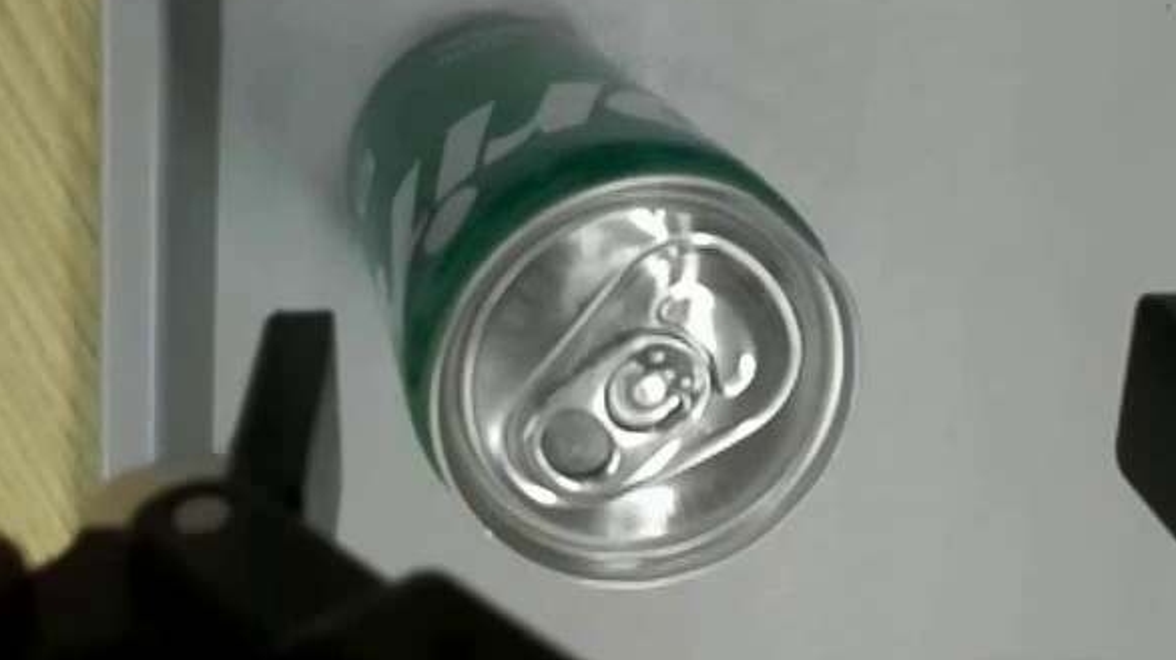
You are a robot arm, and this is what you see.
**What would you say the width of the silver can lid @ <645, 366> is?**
0.052 m.

